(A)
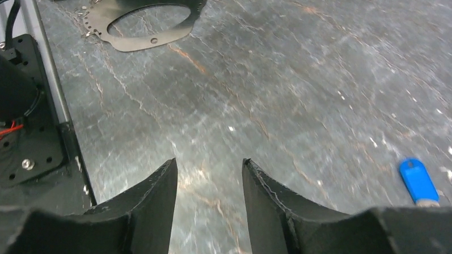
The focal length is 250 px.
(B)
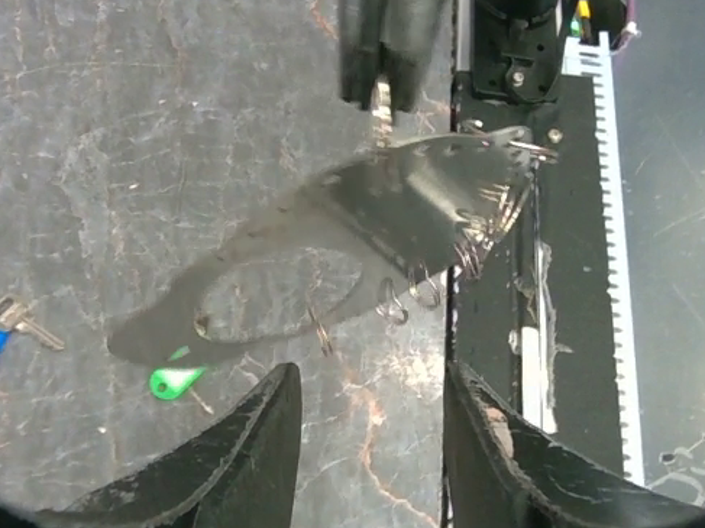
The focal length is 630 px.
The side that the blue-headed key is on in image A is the right.
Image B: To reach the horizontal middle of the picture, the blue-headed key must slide right.
